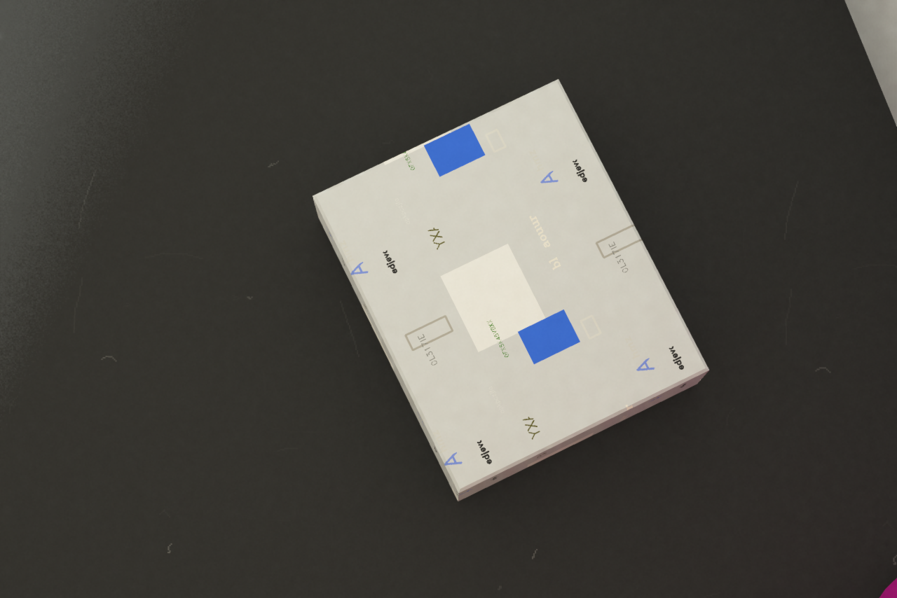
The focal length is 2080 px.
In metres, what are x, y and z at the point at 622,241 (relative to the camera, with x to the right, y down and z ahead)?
(0.045, -0.015, 0.536)

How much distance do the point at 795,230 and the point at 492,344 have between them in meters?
0.095

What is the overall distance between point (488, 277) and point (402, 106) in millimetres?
64

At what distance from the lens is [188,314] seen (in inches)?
22.06

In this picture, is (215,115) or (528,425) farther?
(215,115)

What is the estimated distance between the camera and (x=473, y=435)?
1.728ft

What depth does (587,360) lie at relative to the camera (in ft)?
1.740

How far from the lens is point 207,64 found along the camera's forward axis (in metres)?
0.573

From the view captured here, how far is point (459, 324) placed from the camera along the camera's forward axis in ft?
1.745

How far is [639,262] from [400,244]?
0.062 m

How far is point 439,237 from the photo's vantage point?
536 mm

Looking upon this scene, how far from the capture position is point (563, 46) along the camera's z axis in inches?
22.59

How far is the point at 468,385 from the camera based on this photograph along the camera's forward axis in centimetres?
52.9

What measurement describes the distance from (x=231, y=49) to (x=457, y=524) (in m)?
0.145

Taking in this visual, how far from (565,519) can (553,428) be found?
3.5cm

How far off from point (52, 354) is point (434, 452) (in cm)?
10.6

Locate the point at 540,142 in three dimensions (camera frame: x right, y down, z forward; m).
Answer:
(0.024, -0.041, 0.540)

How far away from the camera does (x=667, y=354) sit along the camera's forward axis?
531mm

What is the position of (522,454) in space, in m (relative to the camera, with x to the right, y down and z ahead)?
(0.019, 0.039, 0.526)

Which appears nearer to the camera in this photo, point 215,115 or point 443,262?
point 443,262

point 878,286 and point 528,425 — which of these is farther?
point 878,286
